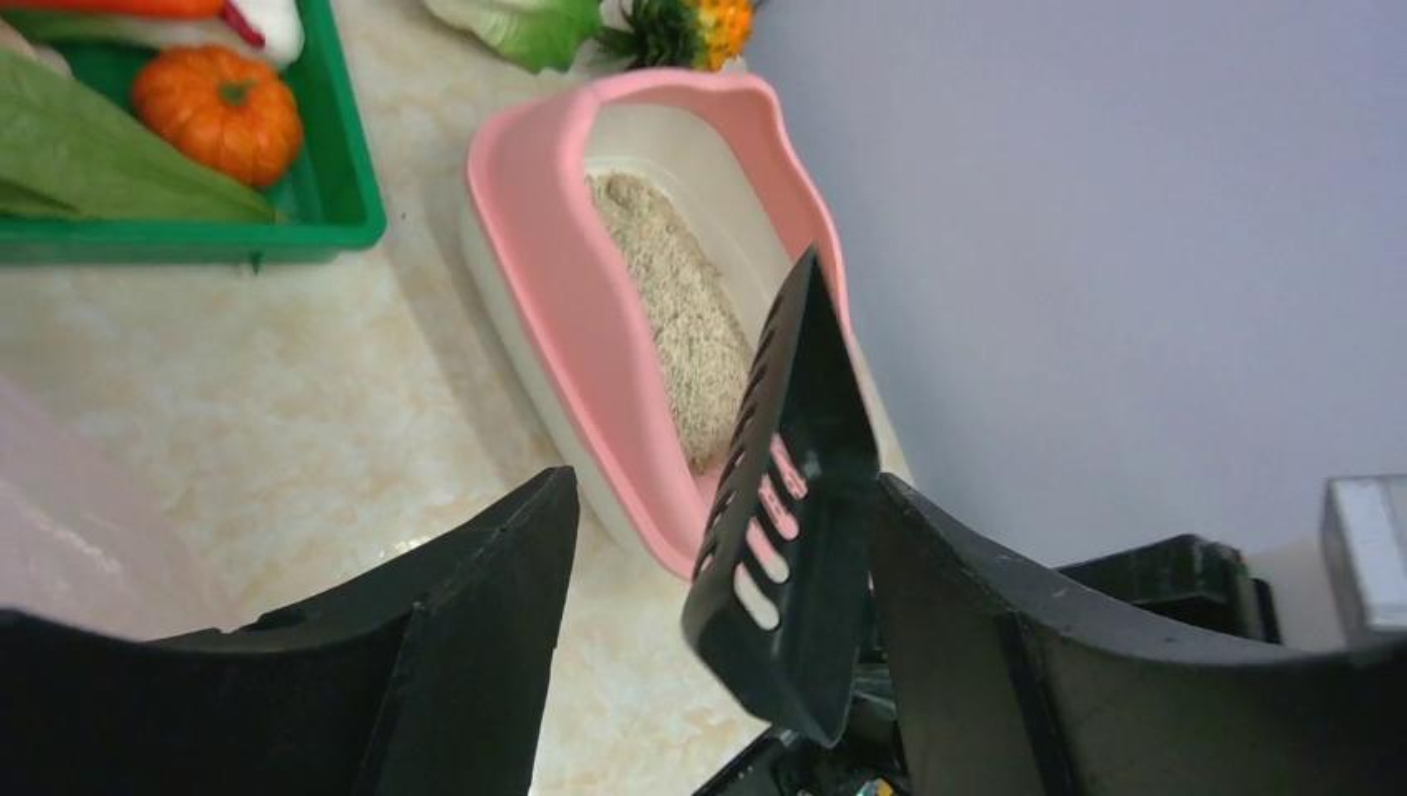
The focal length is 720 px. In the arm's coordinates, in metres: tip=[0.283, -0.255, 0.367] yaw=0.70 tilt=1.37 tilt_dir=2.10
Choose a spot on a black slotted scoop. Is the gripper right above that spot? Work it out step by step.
Black slotted scoop: pixel (774, 606)
Spot straight below the gripper: (319, 637)
Error right in the picture ≈ 0.067 m
Error up in the picture ≈ -0.011 m (measured parallel to the ground, though from here the point appears above the landing spot)
Picture right, in the arm's axes = (cos(yaw), sin(yaw)) = (cos(0.70), sin(0.70)) = (0.765, 0.644)
Picture up, in the arm's axes = (-sin(yaw), cos(yaw)) = (-0.644, 0.765)
Move = error right * picture right + error up * picture up = 0.067 * (0.765, 0.644) + (-0.011) * (-0.644, 0.765) = (0.058, 0.035) m
Target = tip + move = (0.283, -0.255) + (0.058, 0.035) = (0.341, -0.220) m
Length of the move = sqrt(0.058^2 + 0.035^2) = 0.068 m
Lined up (within 0.02 m)? 0.068 >= 0.02, so no
